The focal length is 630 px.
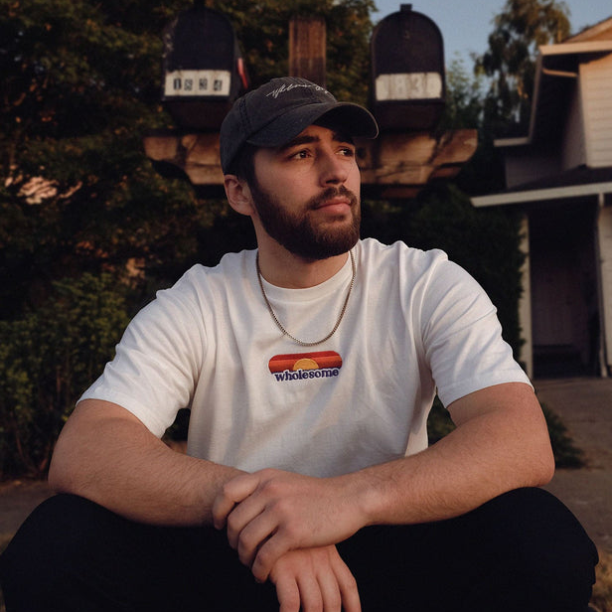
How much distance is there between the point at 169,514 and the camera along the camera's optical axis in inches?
62.7

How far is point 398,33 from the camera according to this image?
140 inches

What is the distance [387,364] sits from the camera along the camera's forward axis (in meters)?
1.95

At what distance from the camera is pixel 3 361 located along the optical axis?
467 centimetres

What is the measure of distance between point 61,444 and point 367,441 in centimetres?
88

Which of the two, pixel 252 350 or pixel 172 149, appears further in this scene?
pixel 172 149

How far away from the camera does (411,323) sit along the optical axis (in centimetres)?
196

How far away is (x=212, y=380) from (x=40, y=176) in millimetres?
8755

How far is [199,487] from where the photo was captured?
159 centimetres

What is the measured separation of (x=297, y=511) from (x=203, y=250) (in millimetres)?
10006

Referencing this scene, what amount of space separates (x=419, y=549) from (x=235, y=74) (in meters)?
2.81

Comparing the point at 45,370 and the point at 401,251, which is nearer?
the point at 401,251

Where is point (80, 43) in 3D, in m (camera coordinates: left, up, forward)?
(3.32, 3.88, 9.33)

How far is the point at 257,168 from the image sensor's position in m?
2.19

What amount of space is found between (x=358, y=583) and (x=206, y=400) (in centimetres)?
73

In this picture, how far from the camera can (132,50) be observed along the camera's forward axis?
9.52 m

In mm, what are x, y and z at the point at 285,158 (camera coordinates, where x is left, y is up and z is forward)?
(68, 491, 2111)

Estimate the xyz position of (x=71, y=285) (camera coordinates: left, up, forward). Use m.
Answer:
(1.87, 0.16, 5.04)

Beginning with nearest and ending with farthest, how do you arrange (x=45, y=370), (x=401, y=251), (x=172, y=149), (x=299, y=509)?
(x=299, y=509) → (x=401, y=251) → (x=172, y=149) → (x=45, y=370)

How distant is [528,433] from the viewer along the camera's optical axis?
1.62 meters

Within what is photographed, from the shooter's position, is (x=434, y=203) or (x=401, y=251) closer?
(x=401, y=251)

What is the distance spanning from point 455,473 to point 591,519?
8.16 feet

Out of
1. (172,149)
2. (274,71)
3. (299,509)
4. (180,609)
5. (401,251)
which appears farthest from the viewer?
(274,71)
